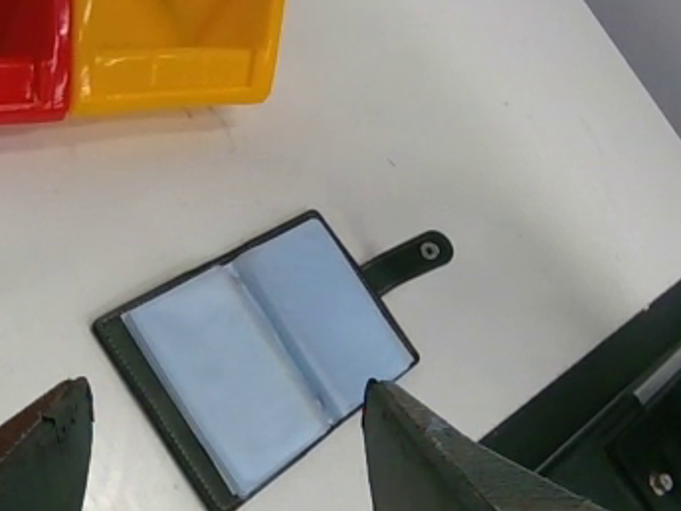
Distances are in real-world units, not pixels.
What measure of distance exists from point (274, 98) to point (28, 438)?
37.9 centimetres

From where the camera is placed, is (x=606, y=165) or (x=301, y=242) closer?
(x=301, y=242)

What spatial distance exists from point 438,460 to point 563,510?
19mm

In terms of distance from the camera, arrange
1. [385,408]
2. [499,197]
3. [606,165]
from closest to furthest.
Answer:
[385,408] → [499,197] → [606,165]

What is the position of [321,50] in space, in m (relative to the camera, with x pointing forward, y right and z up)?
(0.511, -0.013, 0.131)

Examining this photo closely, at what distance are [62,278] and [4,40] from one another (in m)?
0.11

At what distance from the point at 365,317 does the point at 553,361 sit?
15.7 cm

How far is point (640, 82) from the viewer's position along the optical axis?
0.77m

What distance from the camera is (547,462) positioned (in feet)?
1.52

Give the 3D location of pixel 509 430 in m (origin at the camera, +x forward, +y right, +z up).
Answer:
(0.456, 0.096, -0.101)

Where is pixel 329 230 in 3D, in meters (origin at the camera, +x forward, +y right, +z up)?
(0.433, -0.007, 0.013)

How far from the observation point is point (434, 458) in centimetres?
10.2

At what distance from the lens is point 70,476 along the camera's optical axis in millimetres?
122

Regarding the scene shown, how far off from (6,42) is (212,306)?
150 millimetres

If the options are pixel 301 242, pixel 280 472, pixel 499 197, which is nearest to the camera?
pixel 280 472

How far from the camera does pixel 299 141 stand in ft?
1.50

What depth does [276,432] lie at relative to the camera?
0.35 meters

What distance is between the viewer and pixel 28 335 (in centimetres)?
30.7

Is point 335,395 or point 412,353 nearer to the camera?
point 335,395

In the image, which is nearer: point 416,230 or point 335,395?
point 335,395

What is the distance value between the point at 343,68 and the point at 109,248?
22.9cm

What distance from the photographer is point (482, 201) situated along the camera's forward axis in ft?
1.76

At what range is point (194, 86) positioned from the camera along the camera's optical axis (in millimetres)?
381
